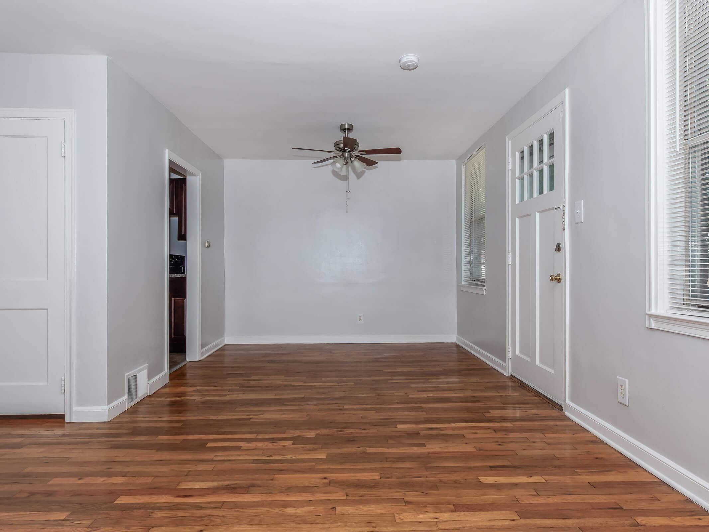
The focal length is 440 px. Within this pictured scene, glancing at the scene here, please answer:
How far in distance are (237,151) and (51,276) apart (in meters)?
3.04

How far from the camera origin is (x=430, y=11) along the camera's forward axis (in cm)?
250

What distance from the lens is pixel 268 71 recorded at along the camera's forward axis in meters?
3.25

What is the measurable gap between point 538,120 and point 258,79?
2.26 m

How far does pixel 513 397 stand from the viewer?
351 cm

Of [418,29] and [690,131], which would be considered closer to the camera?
[690,131]

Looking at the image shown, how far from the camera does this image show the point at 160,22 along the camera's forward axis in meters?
2.57

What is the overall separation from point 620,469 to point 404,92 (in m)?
3.05

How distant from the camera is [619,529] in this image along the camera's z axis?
1.76 meters

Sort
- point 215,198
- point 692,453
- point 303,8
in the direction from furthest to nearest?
point 215,198 → point 303,8 → point 692,453

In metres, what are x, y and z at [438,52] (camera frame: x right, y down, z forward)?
(0.57, -1.46, 2.99)

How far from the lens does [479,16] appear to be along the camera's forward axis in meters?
2.56

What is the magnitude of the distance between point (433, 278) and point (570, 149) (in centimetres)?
323

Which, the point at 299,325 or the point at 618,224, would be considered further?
the point at 299,325

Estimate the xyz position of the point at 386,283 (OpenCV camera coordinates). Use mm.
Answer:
(438, 242, 6050)

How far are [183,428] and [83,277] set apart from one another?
124 cm

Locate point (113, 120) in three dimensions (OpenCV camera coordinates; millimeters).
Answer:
(-1724, -1037, 3070)

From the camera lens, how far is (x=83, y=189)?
9.73 feet

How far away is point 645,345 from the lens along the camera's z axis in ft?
7.53

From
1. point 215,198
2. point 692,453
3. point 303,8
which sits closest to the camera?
point 692,453

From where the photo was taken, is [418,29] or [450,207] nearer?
[418,29]

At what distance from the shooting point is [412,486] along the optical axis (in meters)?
2.08

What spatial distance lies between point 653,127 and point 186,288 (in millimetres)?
4719
